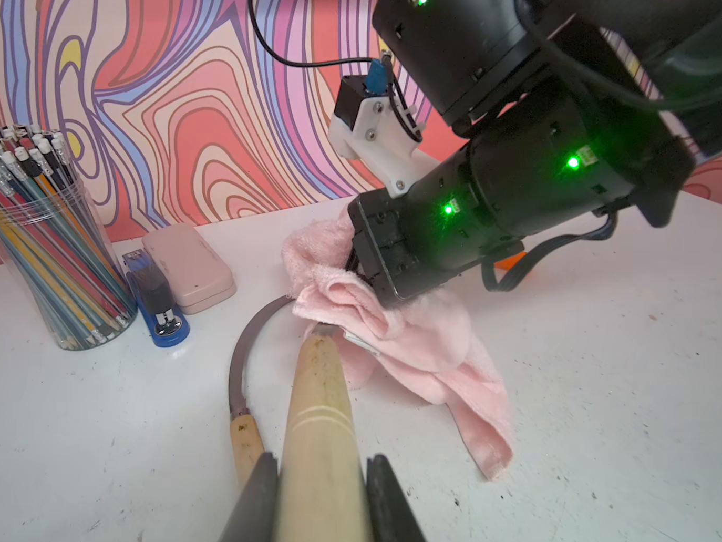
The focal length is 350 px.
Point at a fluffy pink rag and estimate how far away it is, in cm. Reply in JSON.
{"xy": [434, 355], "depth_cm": 24.6}
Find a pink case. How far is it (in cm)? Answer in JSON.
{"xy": [199, 276], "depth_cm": 39.8}
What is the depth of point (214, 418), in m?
0.295
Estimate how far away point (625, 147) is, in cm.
13.6
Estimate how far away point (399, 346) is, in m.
0.247
